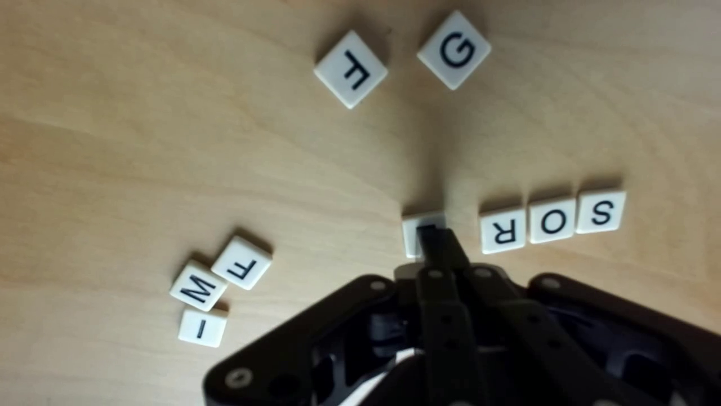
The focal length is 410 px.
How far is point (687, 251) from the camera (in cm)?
18.9
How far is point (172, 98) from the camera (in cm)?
14.3
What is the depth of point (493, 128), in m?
0.157
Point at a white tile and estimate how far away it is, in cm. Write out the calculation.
Pixel: (351, 71)
Endpoints: (331, 50), (371, 90)
Size in pixels = √((371 − 331)² + (90 − 50)²) = 57 px
Physical size ≈ 1.9 cm
Distance = focal length × physical size / size in pixels = 410 × 1.9 / 57 = 13.7 cm
